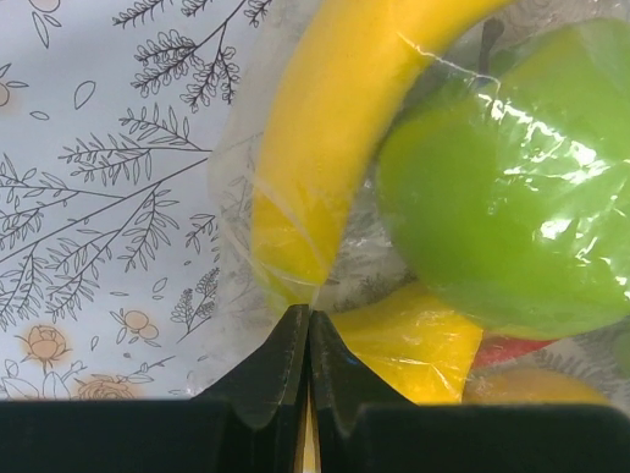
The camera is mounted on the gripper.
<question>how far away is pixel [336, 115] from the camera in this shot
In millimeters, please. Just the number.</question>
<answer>133</answer>
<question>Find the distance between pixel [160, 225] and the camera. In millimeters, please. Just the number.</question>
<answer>182</answer>
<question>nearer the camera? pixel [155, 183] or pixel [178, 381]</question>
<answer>pixel [155, 183]</answer>
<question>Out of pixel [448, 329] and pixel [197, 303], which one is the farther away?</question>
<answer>pixel [197, 303]</answer>
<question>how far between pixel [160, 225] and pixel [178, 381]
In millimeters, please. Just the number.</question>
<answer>80</answer>
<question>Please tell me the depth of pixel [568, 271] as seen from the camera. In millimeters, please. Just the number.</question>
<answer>123</answer>
